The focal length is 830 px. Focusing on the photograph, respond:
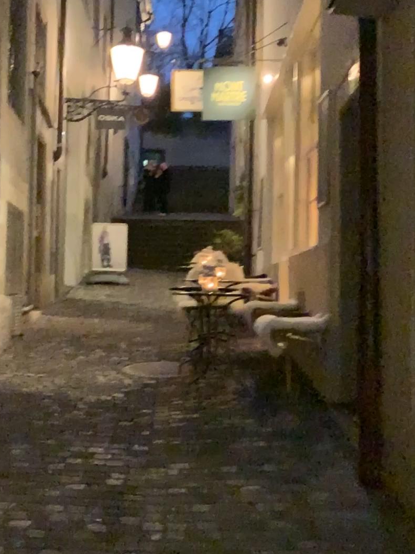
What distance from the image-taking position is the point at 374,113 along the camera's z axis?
4.21 meters

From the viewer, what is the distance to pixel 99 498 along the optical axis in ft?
12.4

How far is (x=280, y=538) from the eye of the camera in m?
3.37

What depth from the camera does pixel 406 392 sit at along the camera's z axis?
12.4 feet

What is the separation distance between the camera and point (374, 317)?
4271 millimetres

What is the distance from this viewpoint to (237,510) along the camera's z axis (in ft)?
12.1

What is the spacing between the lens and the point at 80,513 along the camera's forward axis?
3554mm

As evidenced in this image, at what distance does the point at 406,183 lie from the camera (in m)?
3.77
